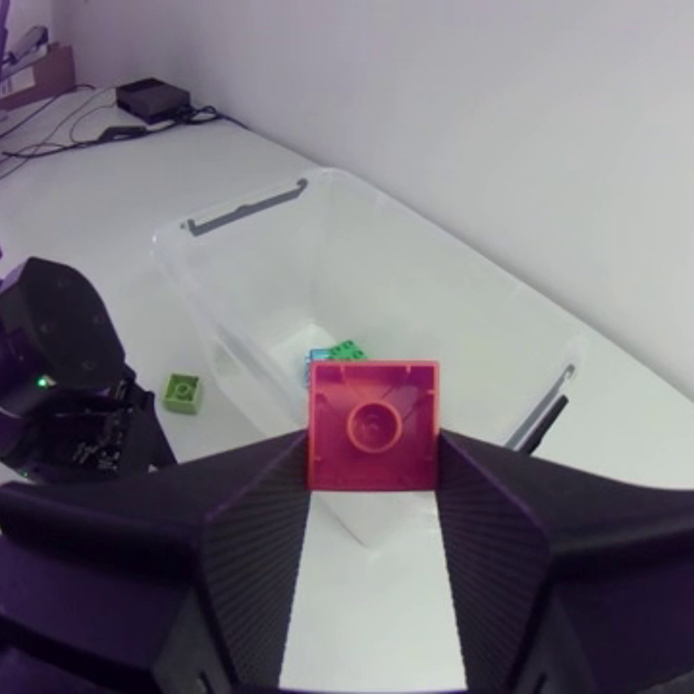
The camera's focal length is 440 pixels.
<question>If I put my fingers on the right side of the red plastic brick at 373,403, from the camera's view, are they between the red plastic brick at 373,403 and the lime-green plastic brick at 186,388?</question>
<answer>No.</answer>
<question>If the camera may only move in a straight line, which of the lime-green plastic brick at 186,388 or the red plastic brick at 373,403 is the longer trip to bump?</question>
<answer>The lime-green plastic brick.</answer>
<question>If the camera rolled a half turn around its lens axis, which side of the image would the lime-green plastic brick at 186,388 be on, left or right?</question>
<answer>Right.</answer>
